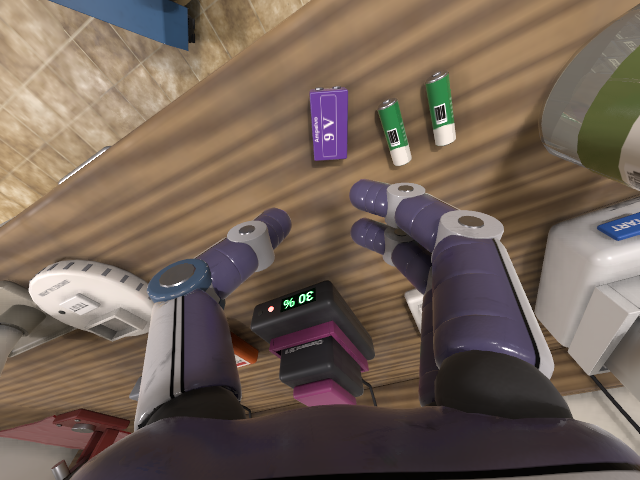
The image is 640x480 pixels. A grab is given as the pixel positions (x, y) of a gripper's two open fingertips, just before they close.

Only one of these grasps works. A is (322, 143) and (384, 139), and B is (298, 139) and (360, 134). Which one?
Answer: B

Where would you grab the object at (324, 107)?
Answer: [[298, 124], [360, 121]]

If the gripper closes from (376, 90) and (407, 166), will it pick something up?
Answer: Yes

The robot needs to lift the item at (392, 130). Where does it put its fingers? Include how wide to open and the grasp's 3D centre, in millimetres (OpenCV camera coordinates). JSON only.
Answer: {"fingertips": [[371, 143], [416, 120]], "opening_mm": 37, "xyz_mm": [58, -86, 179]}

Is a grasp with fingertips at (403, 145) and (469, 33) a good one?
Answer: No

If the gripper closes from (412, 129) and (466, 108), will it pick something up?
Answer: Yes

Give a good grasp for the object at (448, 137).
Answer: [[414, 121], [462, 97]]

